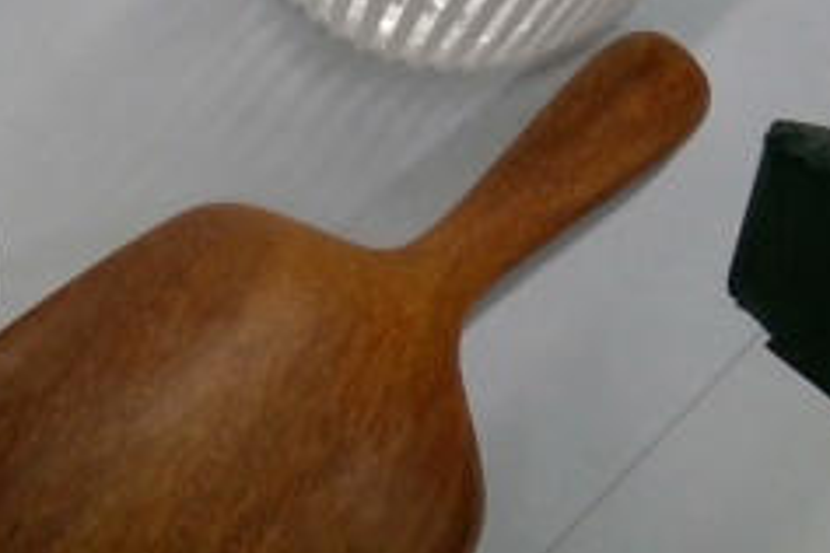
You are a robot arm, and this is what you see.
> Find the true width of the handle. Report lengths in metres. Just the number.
0.021
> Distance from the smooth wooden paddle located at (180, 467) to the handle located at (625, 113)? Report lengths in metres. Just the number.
0.120
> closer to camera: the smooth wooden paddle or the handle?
smooth wooden paddle
